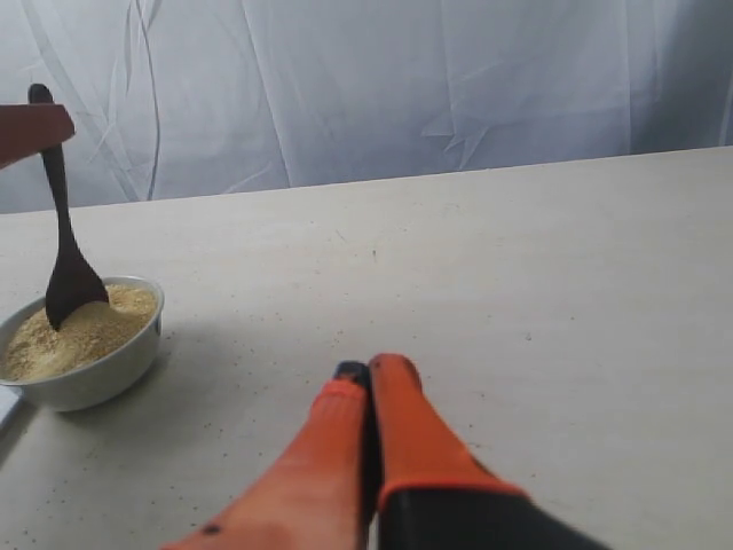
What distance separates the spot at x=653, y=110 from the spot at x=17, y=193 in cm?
roughly 88.9 centimeters

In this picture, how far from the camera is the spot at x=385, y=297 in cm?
roughly 45.7 centimeters

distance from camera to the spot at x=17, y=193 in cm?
roughly 86.2 centimeters

